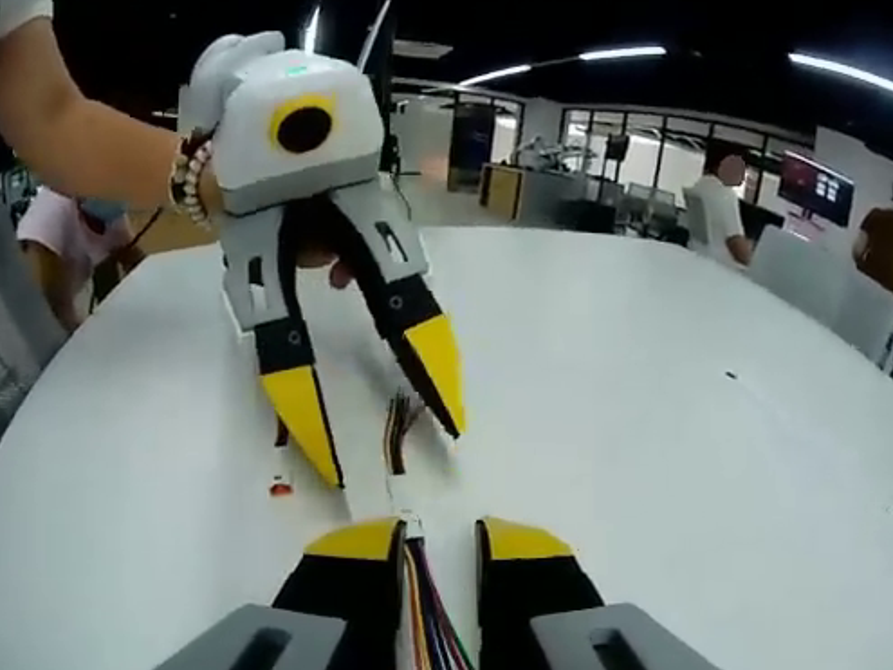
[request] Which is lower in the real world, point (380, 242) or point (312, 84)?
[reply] point (380, 242)
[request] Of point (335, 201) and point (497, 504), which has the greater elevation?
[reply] point (335, 201)
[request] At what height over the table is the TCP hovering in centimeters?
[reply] 2.4 centimetres
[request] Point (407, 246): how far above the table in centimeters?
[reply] 9.1 centimetres
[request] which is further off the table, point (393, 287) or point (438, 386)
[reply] point (393, 287)
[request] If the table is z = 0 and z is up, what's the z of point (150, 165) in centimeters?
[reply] 14.0 centimetres
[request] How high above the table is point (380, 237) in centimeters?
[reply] 9.5 centimetres
